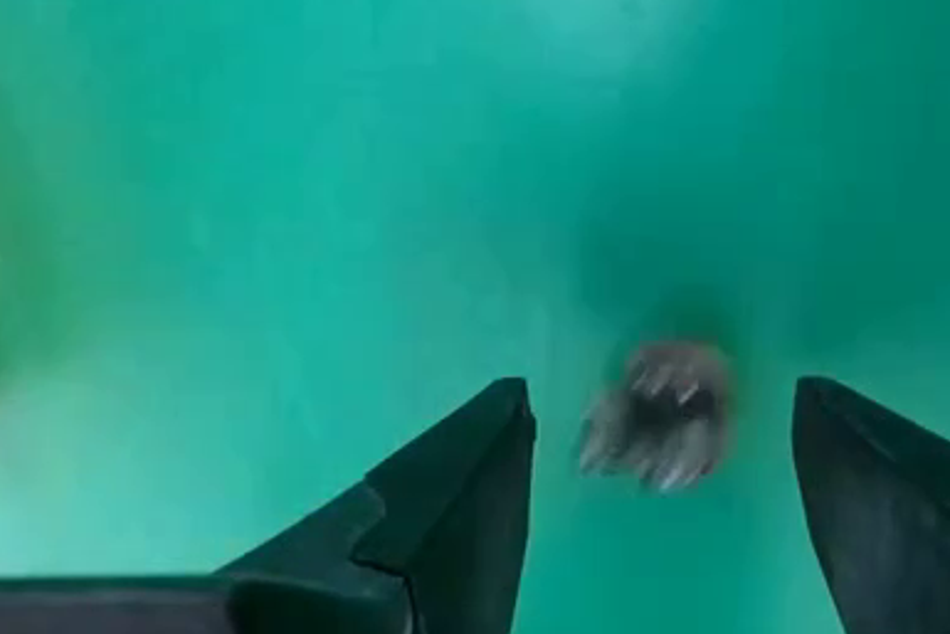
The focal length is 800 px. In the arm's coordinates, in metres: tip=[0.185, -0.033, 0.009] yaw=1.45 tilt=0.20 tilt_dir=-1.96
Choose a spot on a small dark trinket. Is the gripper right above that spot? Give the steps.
Small dark trinket: at (657, 415)
Going straight down, the gripper lands at: (662, 414)
Gap right in the image ~ -0.001 m
Gap up in the image ~ -0.001 m
Image right, in the arm's axes = (cos(yaw), sin(yaw)) = (cos(1.45), sin(1.45)) = (0.121, 0.993)
Image up, in the arm's axes = (-sin(yaw), cos(yaw)) = (-0.993, 0.121)
Move = gap right * image right + gap up * image up = -0.001 * (0.121, 0.993) + (-0.001) * (-0.993, 0.121) = (0.001, -0.001) m
New position = tip + move = (0.185, -0.033) + (0.001, -0.001) = (0.186, -0.034) m
Length of the move = sqrt(0.001**2 + (-0.001)**2) = 0.001 m
Lined up (within 0.02 m)? 0.001 < 0.02, so yes
